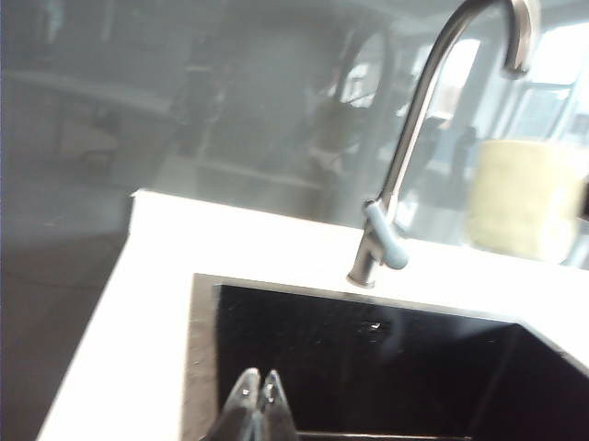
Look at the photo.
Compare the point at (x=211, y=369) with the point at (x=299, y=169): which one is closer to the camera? the point at (x=211, y=369)
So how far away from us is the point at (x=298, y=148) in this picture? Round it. about 0.63m
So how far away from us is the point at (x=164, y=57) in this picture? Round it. about 0.55m
